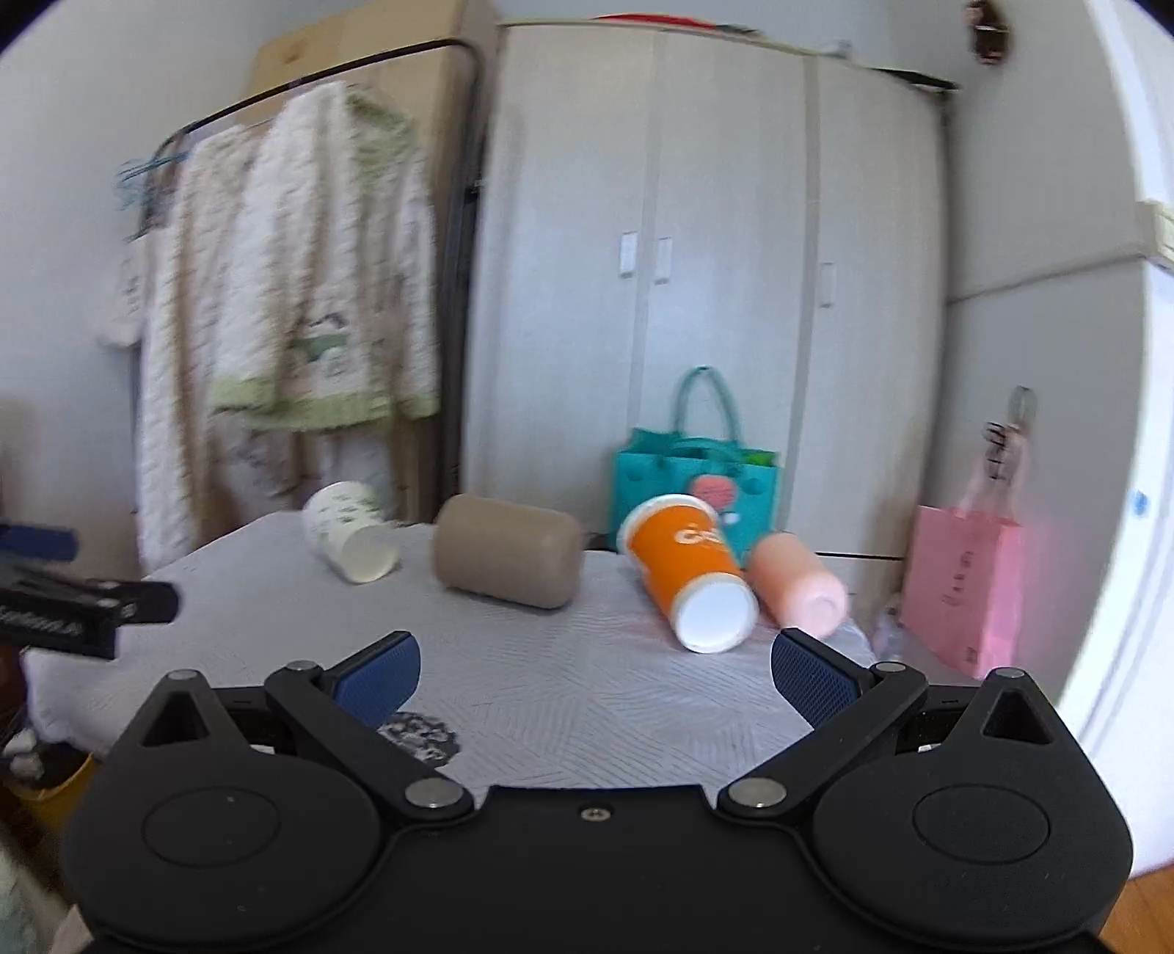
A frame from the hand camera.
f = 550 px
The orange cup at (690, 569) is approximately 71 millimetres in width.
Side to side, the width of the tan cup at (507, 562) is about 75 millimetres.
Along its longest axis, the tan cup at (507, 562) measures 116 millimetres.
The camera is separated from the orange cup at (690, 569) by 380 millimetres.
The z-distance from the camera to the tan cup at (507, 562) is 396 millimetres.
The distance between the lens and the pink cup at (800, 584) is 388 millimetres.
